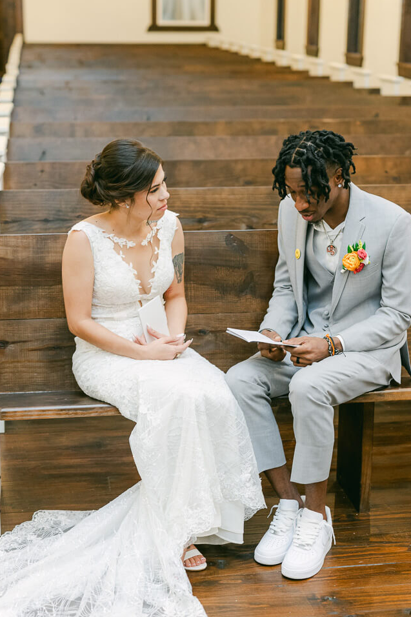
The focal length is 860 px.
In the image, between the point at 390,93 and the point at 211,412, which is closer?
the point at 211,412

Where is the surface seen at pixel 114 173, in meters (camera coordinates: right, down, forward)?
(-0.25, -0.36, 2.32)

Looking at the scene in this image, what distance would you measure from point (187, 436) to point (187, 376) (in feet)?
0.56

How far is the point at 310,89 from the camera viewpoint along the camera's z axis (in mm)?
6363

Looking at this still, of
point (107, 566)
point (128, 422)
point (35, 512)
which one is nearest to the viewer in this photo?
point (107, 566)

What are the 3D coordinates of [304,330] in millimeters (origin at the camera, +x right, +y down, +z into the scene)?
(298, 65, 2584)

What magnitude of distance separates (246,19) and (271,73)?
675cm

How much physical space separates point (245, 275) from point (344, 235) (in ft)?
1.49

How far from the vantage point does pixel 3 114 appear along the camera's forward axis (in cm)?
427

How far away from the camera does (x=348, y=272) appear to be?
94.9 inches

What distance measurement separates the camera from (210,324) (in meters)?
2.75

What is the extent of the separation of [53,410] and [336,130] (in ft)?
8.81

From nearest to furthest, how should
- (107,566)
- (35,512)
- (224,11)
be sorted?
1. (107,566)
2. (35,512)
3. (224,11)

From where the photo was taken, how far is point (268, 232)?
2734mm

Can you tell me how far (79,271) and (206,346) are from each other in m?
0.56

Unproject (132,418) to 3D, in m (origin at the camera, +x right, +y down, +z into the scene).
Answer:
(-0.20, 0.29, 2.31)

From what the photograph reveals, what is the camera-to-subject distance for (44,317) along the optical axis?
261 cm

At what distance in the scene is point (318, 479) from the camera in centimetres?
233

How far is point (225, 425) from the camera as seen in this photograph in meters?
2.28

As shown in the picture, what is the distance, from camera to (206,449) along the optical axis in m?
2.24

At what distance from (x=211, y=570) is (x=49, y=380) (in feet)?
2.46

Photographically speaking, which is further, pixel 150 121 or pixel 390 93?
pixel 390 93

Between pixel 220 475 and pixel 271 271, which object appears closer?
pixel 220 475
